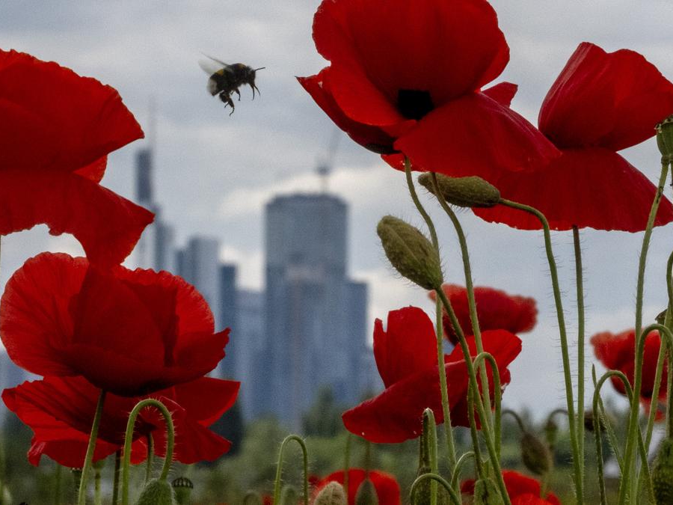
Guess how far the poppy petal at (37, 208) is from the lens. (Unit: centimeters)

Approx. 53.1 cm.

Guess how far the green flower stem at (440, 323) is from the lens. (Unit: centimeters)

Approx. 55.2 cm.

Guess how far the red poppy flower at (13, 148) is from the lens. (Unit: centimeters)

Approx. 54.3 cm.

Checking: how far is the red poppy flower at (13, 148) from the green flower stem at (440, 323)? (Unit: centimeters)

Approx. 13.0 cm.

